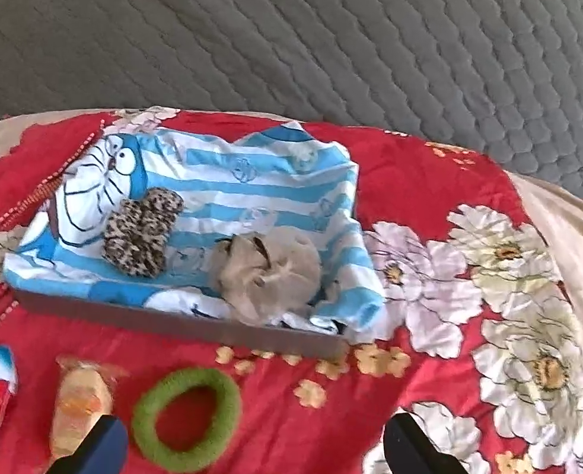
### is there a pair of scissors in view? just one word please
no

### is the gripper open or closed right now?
it's open

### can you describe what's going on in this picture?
a shallow box lined with a blue and white striped cartoon cloth sits on a red flowered bedspread, with a leopard print scrunchie and a crumpled beige one inside. in front of it are a fuzzy green ring and something orangey in a clear wrapper, with dark gripper tips at the bottom edge. a grey quilted surface runs along the back.

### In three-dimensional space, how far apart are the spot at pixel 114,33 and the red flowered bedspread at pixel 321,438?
It comes to 67.3 cm.

